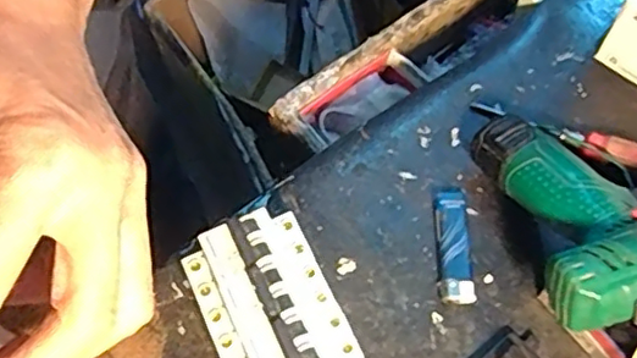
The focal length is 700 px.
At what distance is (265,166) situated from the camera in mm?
1064

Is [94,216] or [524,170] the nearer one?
[94,216]

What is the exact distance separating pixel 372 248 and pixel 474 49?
0.273m

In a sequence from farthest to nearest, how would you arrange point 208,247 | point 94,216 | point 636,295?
1. point 208,247
2. point 636,295
3. point 94,216

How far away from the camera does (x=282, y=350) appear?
0.401 metres

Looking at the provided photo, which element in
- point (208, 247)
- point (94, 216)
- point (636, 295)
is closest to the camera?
point (94, 216)

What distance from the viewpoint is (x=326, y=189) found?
52.6 centimetres

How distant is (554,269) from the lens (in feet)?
1.249

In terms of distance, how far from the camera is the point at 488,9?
2.425ft

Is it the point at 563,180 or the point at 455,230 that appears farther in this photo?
the point at 455,230

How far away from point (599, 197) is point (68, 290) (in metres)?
0.318

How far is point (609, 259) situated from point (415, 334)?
0.149 metres

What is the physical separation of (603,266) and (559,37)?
0.268 metres

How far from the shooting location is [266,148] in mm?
1111

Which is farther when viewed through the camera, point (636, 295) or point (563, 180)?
point (563, 180)

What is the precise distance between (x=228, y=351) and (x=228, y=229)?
0.243 ft

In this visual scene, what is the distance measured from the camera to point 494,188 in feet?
1.697

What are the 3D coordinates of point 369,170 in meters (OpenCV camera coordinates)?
(0.040, -0.006, 0.530)

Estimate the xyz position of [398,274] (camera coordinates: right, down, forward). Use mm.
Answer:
(57, 67, 489)

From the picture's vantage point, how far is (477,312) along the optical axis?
0.473 m

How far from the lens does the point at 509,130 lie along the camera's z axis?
0.491 m

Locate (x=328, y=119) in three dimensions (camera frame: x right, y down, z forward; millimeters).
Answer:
(11, -54, 645)

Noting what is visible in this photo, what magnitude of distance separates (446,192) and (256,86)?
807 mm
